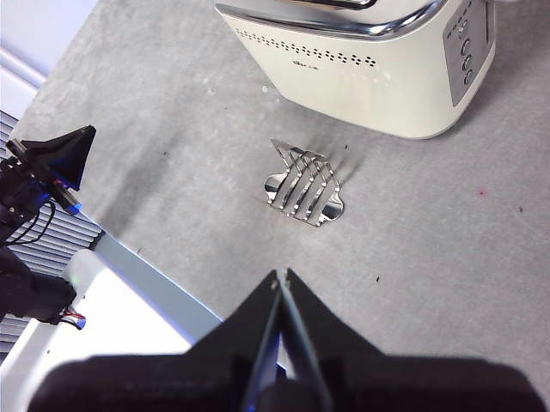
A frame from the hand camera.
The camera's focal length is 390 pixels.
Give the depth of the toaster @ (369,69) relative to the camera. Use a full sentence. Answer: The distance between the lens and the toaster @ (369,69) is 0.328 m.
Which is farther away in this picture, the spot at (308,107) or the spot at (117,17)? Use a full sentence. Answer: Between the spot at (117,17) and the spot at (308,107), the one that lies farther from the camera is the spot at (117,17).
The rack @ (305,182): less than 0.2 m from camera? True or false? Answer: False
